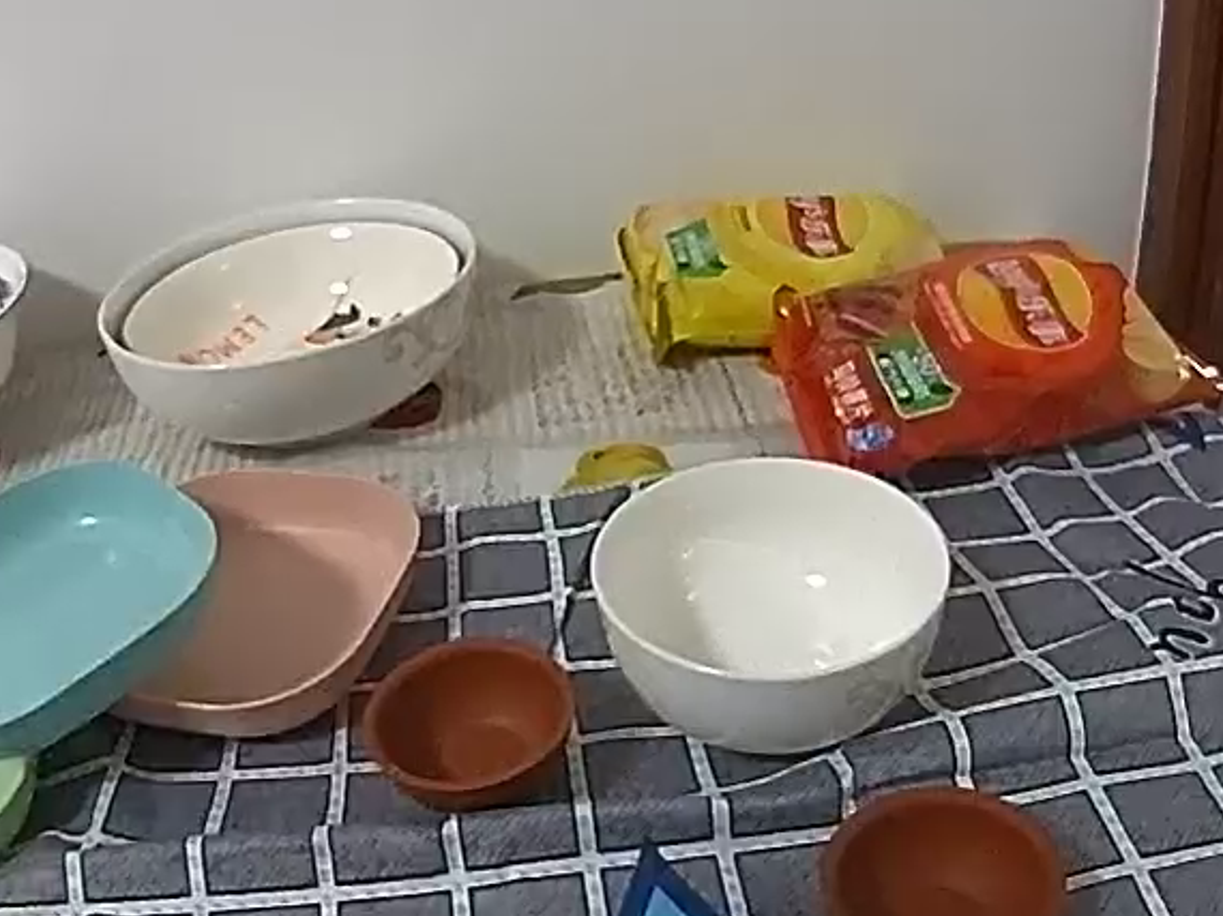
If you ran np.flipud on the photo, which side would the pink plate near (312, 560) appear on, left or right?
left
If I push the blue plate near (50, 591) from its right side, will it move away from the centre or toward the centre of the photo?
away from the centre
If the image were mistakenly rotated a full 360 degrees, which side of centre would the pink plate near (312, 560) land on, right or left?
left
